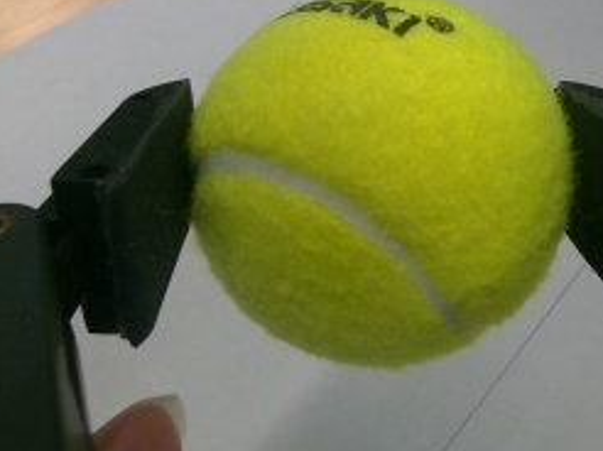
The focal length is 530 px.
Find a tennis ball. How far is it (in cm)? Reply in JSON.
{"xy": [378, 133], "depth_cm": 7.7}
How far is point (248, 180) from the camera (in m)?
0.085
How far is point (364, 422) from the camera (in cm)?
19.8
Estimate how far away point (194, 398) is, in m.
0.199
